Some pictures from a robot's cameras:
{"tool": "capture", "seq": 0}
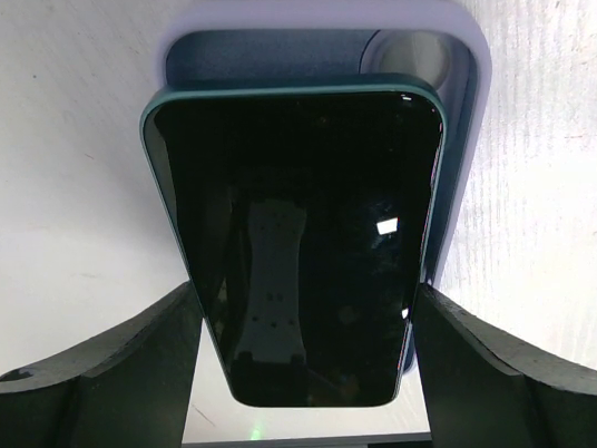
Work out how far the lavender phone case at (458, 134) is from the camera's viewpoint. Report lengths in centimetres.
11.2 centimetres.
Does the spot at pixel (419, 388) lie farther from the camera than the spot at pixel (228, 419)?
No.
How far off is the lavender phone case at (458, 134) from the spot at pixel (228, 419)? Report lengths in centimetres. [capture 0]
23.4 centimetres.
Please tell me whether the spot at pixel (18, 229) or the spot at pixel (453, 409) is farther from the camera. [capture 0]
The spot at pixel (18, 229).
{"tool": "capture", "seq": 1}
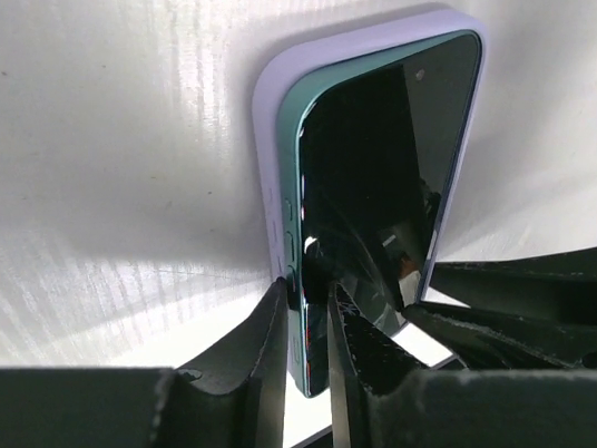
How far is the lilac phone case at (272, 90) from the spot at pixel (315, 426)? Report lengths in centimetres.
22.8 centimetres.
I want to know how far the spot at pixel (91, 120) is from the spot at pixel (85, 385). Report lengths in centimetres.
7.4 centimetres.
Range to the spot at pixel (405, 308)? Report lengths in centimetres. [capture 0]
13.9 centimetres.
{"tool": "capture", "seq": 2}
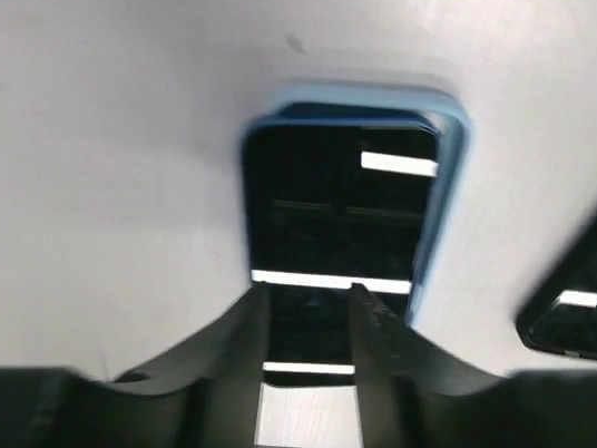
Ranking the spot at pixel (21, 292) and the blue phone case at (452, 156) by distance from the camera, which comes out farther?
The spot at pixel (21, 292).
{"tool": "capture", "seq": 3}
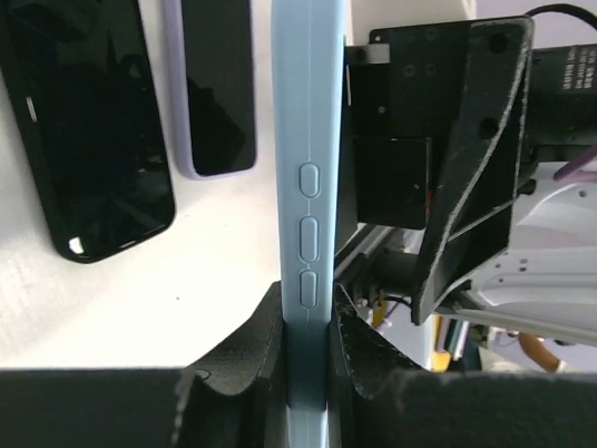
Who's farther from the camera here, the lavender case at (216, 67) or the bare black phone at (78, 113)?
The lavender case.
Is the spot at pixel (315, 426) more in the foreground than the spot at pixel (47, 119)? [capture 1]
No.
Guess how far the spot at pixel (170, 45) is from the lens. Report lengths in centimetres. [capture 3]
26.8 centimetres.
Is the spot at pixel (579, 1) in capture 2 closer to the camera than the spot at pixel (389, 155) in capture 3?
Yes.
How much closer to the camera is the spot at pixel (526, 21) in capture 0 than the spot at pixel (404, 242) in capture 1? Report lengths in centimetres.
7.2 centimetres.
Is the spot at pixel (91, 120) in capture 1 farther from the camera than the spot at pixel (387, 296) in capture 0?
No.
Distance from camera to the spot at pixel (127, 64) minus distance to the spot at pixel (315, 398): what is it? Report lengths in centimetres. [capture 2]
-12.1 centimetres.
